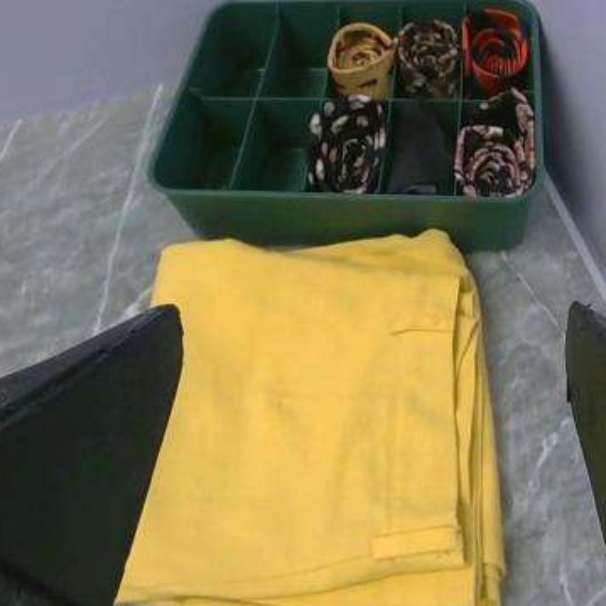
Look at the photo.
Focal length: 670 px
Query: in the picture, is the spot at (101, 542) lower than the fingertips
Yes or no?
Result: Yes
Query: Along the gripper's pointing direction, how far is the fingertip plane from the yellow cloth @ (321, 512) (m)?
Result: About 0.054 m
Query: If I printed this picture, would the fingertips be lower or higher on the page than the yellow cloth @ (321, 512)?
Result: Higher
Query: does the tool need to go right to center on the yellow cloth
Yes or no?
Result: No
